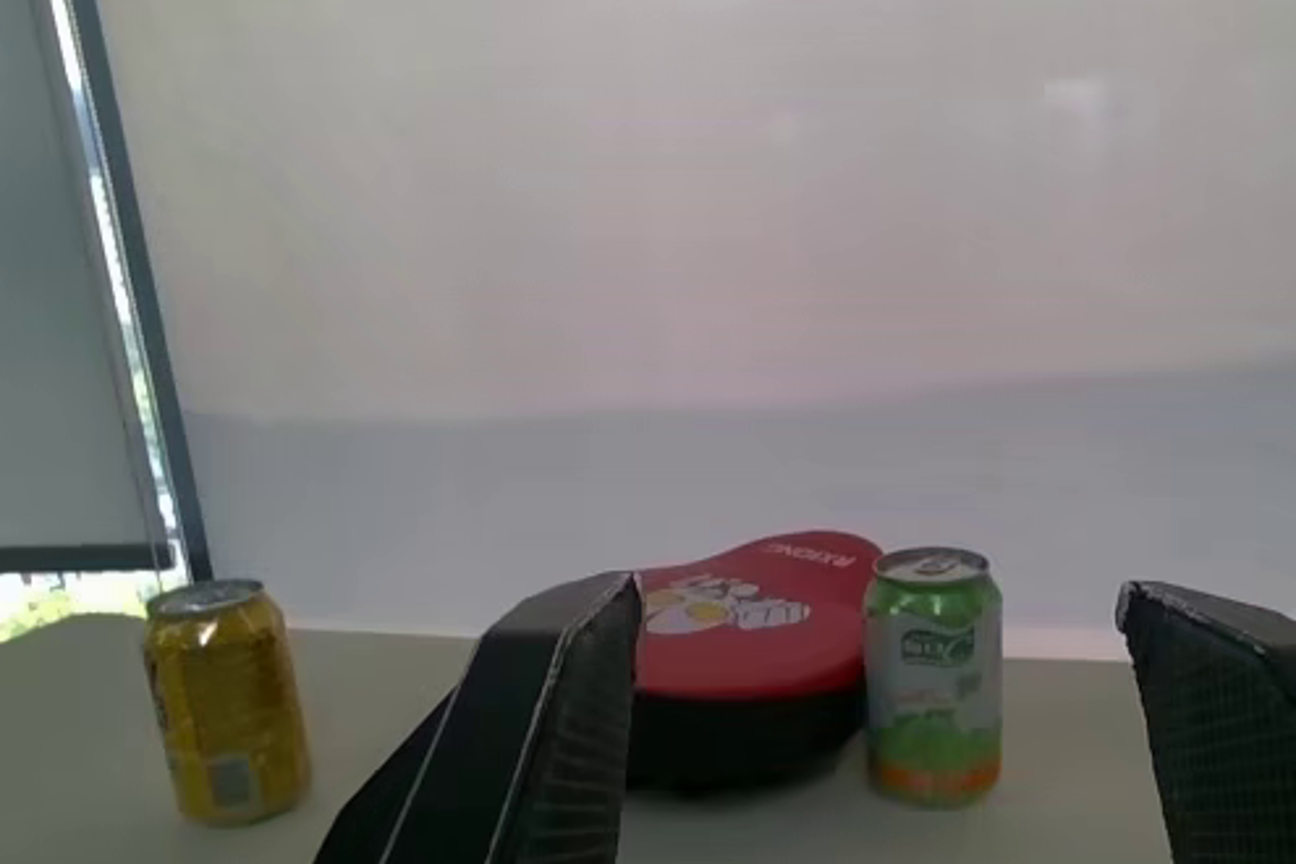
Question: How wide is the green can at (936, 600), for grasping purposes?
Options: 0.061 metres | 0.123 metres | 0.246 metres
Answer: 0.061 metres

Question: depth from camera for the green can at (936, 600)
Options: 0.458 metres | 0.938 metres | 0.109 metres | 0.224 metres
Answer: 0.458 metres

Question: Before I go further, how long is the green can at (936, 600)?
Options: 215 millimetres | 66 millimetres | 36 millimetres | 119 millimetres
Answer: 119 millimetres

